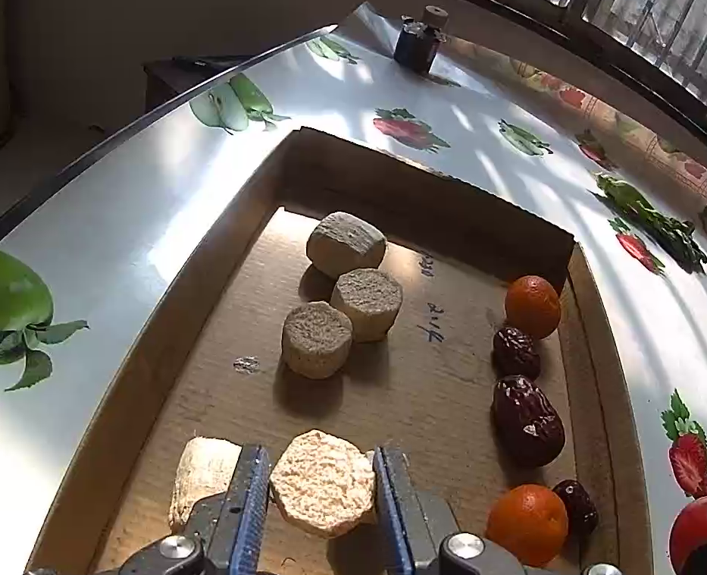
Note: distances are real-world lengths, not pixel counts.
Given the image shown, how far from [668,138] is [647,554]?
55.78 inches

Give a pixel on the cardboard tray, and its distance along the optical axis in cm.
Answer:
(142, 385), 14.3 cm

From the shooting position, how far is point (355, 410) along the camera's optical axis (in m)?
0.186

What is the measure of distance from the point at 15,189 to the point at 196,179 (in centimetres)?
145.7

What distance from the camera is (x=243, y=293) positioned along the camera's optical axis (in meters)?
0.215

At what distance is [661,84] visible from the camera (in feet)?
3.677

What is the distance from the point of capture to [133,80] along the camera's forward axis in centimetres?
137.9

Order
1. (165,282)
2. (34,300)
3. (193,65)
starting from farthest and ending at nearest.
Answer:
(193,65) → (165,282) → (34,300)

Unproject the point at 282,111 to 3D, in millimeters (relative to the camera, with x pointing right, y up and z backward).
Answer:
(-57, 148, -366)

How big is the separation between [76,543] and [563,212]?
43.6 cm

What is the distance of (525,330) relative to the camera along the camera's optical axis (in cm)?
24.0

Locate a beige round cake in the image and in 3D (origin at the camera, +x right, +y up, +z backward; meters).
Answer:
(320, 482), at (-0.008, -0.047, -0.107)

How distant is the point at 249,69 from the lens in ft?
1.176

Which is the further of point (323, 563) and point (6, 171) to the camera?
point (6, 171)

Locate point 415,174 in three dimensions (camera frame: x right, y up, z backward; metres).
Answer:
(0.039, 0.070, -0.282)

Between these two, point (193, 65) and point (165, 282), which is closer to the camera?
point (165, 282)

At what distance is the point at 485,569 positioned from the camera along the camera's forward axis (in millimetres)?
65

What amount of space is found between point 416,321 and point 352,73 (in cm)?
37.6

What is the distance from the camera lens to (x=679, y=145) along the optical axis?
1.126 meters
